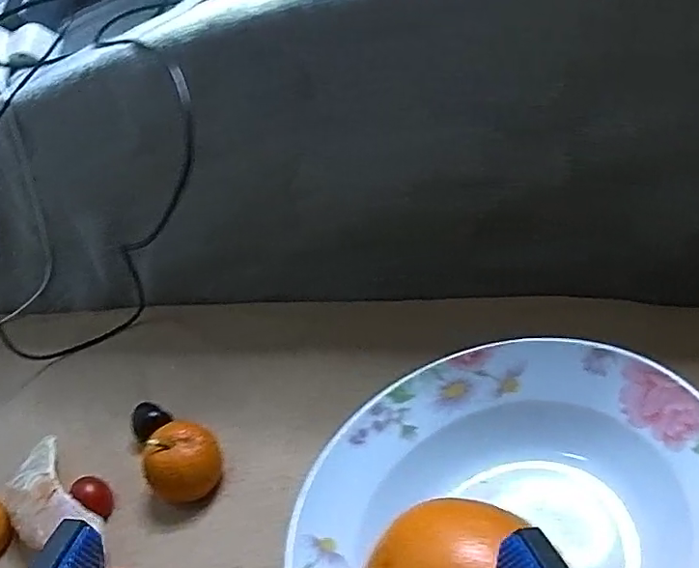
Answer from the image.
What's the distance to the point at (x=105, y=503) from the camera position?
28.2 centimeters

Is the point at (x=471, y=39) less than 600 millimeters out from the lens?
Yep

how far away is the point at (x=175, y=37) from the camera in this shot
28.8 centimeters

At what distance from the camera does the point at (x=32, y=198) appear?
39.7 centimeters

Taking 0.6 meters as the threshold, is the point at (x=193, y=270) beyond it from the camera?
Nope

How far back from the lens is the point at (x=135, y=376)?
37.2 centimeters

